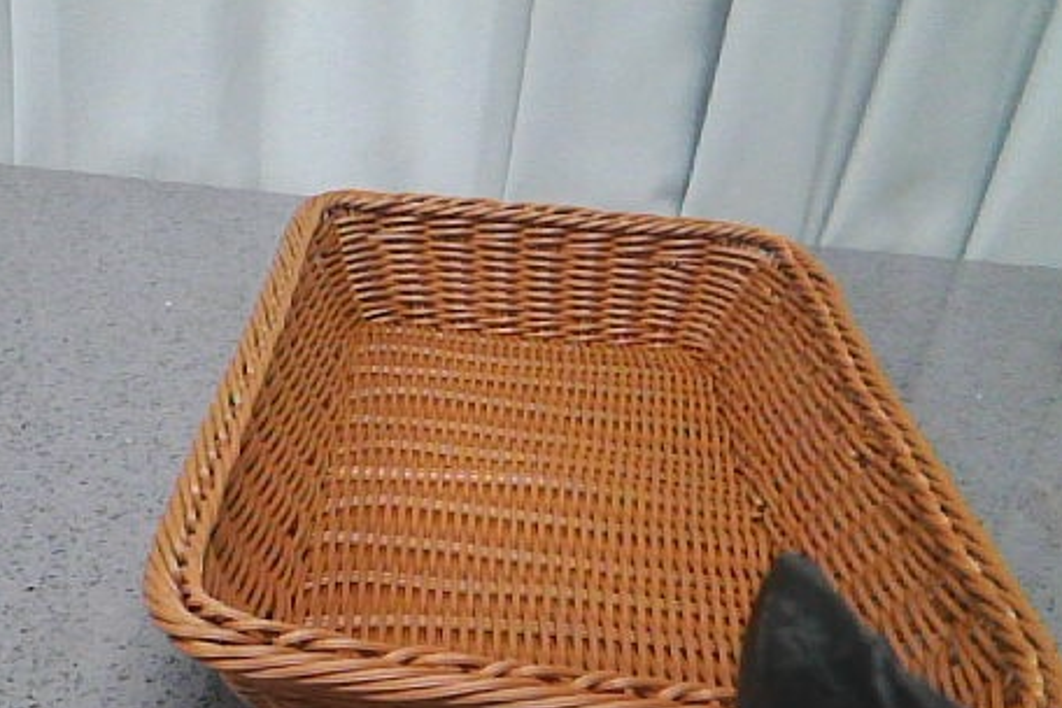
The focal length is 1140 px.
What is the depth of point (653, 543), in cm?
42.4
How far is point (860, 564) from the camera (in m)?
0.38
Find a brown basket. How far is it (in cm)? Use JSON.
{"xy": [513, 452], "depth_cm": 47.0}
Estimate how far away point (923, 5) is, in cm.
66.7
